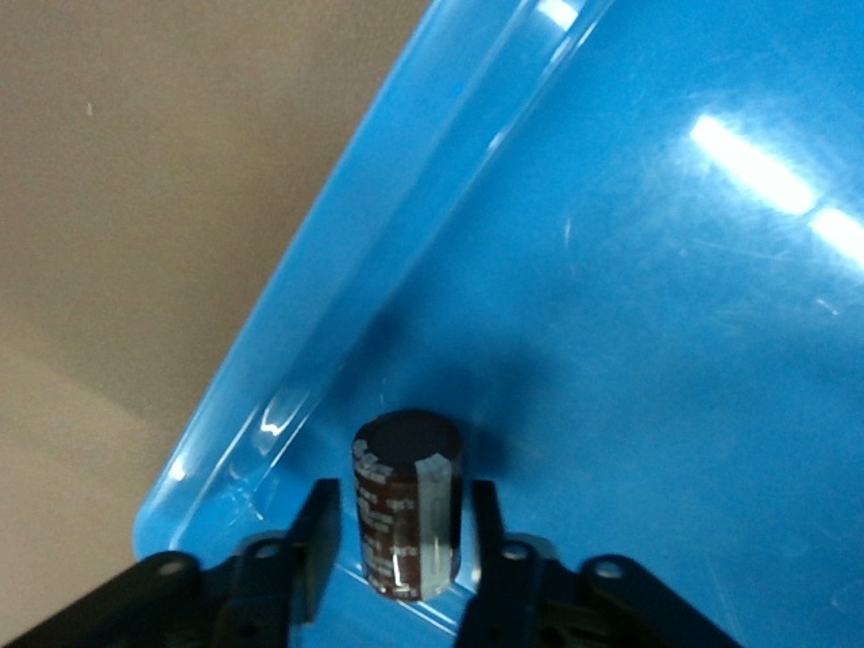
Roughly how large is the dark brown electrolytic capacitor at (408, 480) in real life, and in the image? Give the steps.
True size ≈ 4.9 cm
Opposite edges: (408, 411), (408, 601)
Apparent size = 601 - 411 = 190 px
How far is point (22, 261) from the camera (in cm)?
15.2
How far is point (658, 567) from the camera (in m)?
0.165
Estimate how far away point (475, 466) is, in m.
0.157
